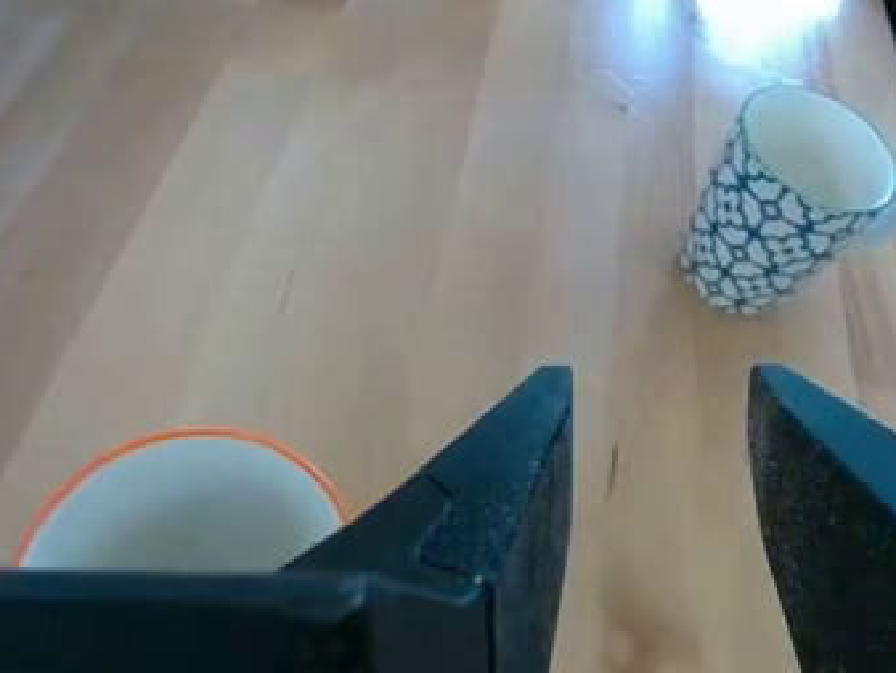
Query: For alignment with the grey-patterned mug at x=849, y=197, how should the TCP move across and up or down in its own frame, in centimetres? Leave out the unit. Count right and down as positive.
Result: [12.7, 6.9]
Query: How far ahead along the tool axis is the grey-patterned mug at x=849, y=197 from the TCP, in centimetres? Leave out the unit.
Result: 32.1
